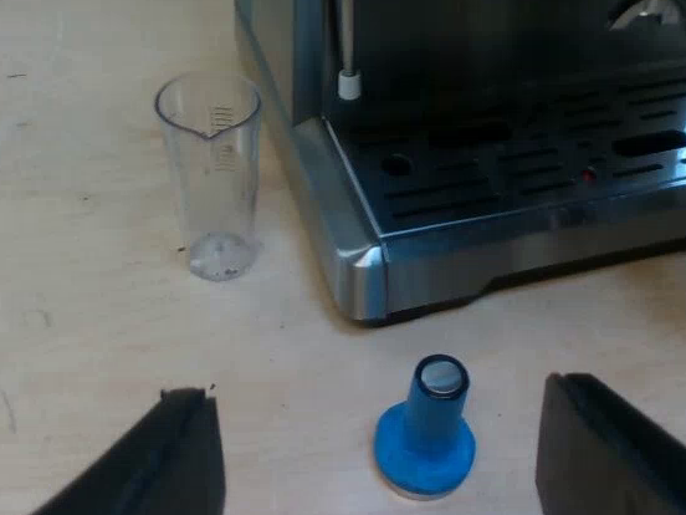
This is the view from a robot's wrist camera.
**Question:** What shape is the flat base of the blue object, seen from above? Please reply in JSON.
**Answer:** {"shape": "round"}

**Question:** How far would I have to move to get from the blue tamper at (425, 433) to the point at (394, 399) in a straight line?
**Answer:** 0.060m

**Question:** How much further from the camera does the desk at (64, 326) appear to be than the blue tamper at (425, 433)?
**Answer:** 0.082m

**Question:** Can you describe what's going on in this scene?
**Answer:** A silver espresso machine stands on a pale wooden surface, with a clear measuring cup to its left. A blue object with a round base and an upright handle stands in front of it, between two dark gripper fingers at the bottom of the view.

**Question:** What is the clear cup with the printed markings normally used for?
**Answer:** It is normally used for measuring out amounts of liquid.

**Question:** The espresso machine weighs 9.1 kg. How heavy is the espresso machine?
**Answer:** 9.1 kg

